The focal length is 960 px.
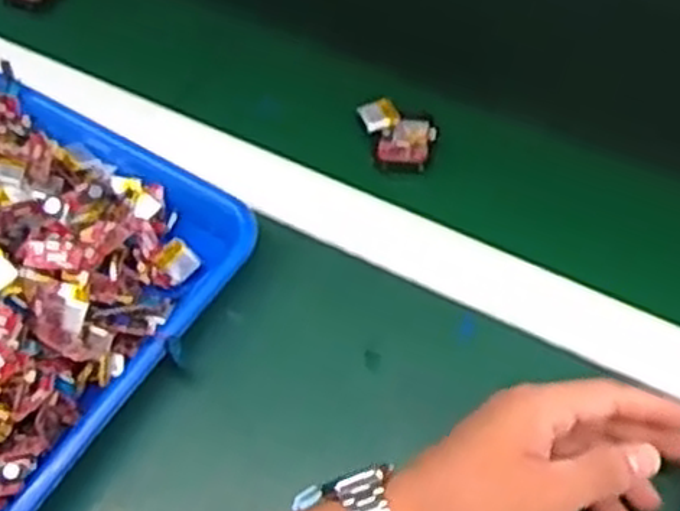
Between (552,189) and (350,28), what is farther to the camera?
(350,28)

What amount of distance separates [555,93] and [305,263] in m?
0.89

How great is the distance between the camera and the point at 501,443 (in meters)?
0.41

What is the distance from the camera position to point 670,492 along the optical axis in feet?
1.50

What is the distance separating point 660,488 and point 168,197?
0.32 meters

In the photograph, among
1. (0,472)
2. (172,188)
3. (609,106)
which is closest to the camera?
(0,472)

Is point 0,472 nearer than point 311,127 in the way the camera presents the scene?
Yes

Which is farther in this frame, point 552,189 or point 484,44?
point 484,44

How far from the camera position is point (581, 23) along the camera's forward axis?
1283 millimetres

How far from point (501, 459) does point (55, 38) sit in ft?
1.52

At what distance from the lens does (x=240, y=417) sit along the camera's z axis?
1.690ft

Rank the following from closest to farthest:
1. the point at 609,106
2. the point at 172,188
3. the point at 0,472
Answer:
the point at 0,472 < the point at 172,188 < the point at 609,106

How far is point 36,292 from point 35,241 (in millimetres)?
28

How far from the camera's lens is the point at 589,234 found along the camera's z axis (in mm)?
607

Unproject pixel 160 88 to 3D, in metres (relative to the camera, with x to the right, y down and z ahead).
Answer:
(-0.118, -0.110, 0.645)

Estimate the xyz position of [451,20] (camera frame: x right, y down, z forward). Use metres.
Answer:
(0.150, -0.315, 1.322)

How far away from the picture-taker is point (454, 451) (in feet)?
1.38

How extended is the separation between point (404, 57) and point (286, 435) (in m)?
0.91

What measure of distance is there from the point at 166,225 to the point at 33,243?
0.267ft

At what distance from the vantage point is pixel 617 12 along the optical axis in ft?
4.12

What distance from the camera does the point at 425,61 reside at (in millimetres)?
1338

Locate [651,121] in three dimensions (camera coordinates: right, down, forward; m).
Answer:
(0.415, -0.177, 1.295)

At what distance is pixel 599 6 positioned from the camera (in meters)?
1.26
